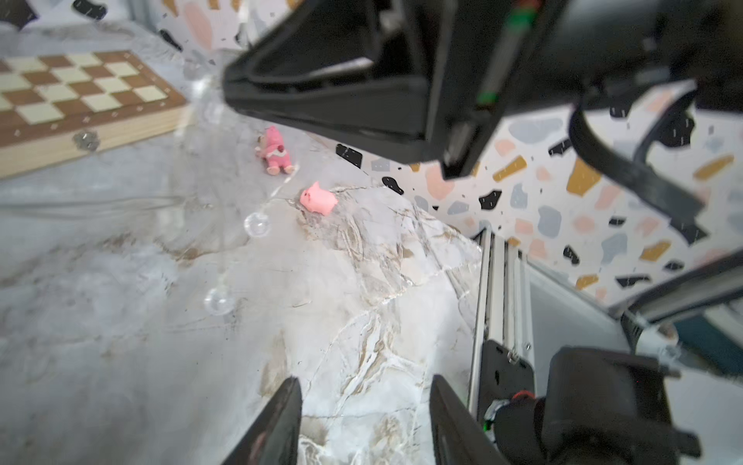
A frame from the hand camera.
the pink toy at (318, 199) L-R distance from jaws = Left: 6.3 centimeters
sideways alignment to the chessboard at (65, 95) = Left: 31.0 centimeters
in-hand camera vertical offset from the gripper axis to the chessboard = Up: 9.3 centimeters
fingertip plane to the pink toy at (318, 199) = 26.5 centimeters
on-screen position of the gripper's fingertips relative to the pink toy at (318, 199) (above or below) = Below
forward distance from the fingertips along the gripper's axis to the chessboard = 24.2 centimeters
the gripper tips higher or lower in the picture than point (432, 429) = Higher
